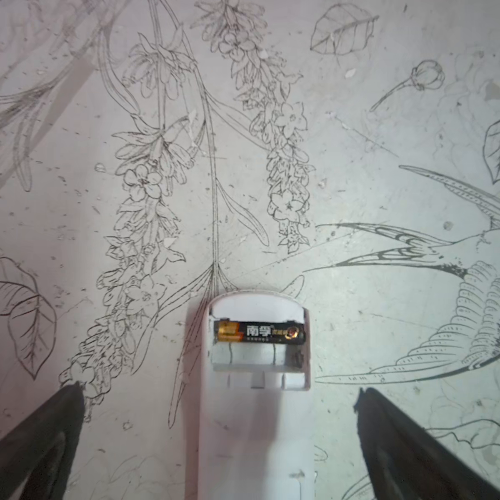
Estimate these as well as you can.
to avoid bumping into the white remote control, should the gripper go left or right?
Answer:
Left
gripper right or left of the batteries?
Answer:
Left
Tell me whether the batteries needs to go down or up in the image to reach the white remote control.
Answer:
Down
